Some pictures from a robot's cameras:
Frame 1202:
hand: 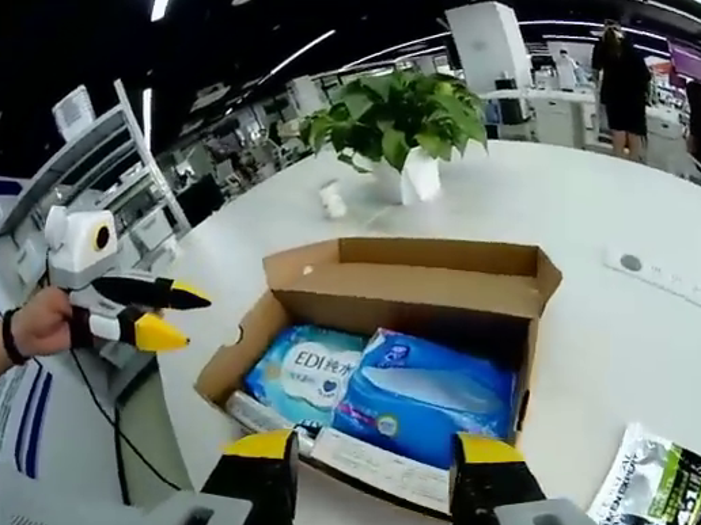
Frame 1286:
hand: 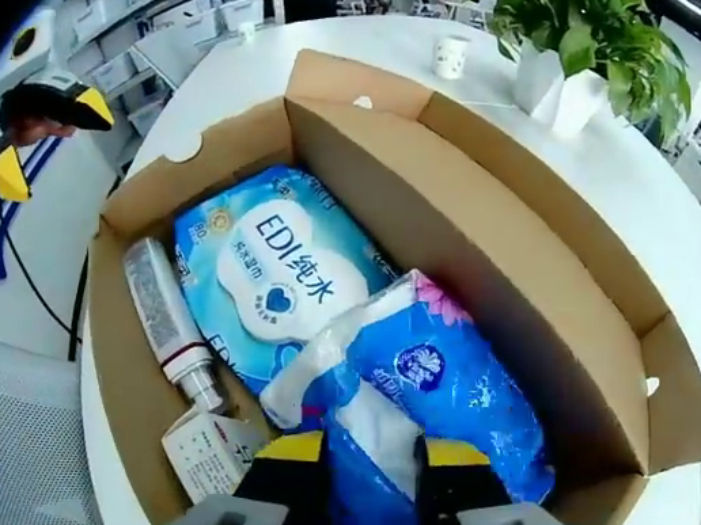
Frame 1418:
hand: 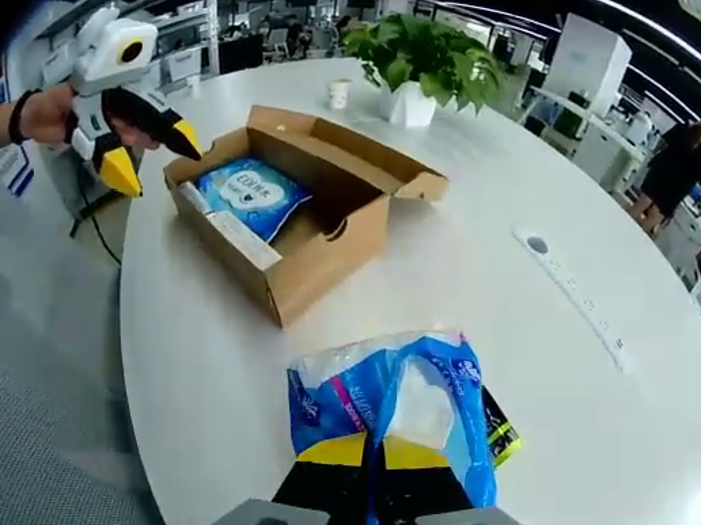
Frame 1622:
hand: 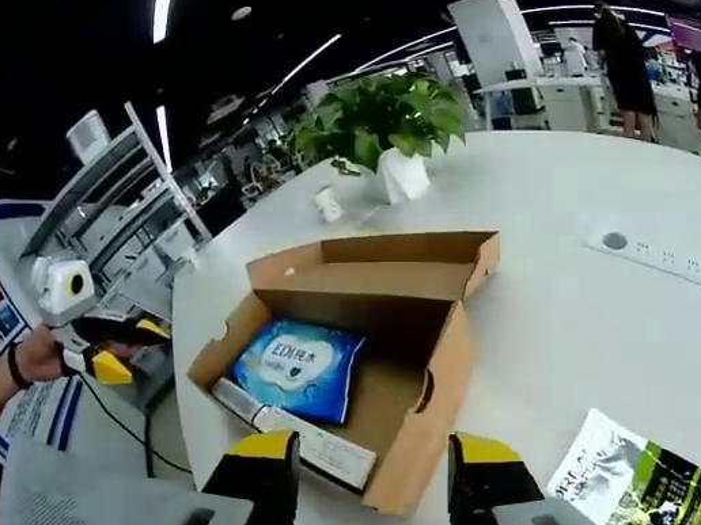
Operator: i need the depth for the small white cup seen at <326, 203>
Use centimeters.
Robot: about 70.9cm
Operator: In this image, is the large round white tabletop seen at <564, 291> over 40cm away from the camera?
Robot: no
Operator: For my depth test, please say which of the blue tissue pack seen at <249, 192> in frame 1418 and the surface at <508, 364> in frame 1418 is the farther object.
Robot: the blue tissue pack seen at <249, 192> in frame 1418
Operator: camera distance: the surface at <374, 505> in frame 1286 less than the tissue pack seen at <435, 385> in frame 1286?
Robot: yes
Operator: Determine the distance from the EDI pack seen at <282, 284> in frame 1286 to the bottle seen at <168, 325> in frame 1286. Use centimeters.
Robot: about 7.2cm
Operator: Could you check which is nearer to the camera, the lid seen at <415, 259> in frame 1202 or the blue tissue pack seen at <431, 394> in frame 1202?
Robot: the blue tissue pack
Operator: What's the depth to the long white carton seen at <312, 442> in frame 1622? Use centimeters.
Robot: about 18.2cm
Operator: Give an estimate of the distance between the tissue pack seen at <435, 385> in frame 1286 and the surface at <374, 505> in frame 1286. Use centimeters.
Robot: about 4.9cm
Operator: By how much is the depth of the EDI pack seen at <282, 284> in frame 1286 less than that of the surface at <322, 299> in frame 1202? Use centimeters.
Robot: 14.0cm
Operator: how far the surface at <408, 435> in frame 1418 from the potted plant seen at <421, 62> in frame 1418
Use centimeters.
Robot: about 65.7cm
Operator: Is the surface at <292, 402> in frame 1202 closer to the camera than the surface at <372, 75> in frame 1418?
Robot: yes
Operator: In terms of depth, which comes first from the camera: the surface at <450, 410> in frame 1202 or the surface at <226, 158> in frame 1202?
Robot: the surface at <450, 410> in frame 1202
